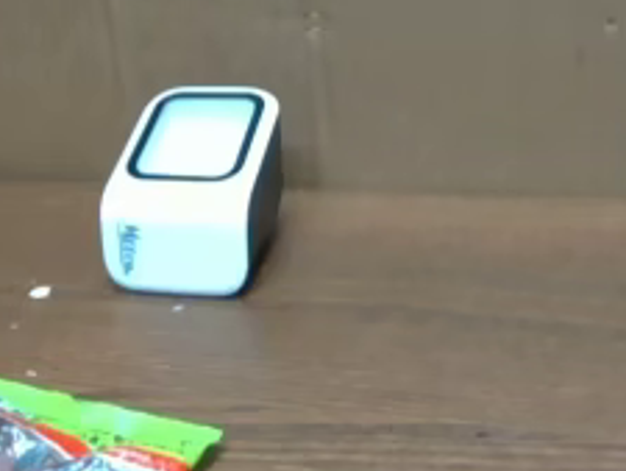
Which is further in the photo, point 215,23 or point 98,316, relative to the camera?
point 215,23

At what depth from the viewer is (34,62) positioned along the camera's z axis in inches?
27.14

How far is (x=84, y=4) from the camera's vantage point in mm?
661

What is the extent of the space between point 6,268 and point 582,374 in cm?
35.8

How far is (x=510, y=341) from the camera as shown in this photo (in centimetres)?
46.3

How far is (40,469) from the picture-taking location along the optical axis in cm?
37.2

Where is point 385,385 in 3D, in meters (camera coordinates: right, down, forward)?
(0.035, 0.072, 0.437)

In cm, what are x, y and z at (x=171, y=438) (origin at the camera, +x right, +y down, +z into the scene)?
(-6.2, 8.9, 39.5)

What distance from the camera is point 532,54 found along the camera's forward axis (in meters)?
0.602

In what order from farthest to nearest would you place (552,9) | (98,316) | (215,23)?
(215,23) → (552,9) → (98,316)

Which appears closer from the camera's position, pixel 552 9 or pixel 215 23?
pixel 552 9

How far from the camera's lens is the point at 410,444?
39.7 centimetres

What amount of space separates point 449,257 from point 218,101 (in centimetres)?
17.3

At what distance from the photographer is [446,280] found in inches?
20.67

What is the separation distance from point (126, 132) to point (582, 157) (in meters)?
0.338

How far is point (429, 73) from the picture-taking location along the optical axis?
0.624 m

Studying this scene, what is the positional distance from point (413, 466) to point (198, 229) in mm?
192

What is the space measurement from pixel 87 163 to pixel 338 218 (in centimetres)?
22.8

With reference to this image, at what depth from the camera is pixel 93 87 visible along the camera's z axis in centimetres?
68.7

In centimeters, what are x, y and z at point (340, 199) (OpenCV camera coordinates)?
(1.9, -2.6, 63.9)

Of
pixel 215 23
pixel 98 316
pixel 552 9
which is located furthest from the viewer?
pixel 215 23

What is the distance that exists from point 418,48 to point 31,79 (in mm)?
301

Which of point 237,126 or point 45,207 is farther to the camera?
point 45,207
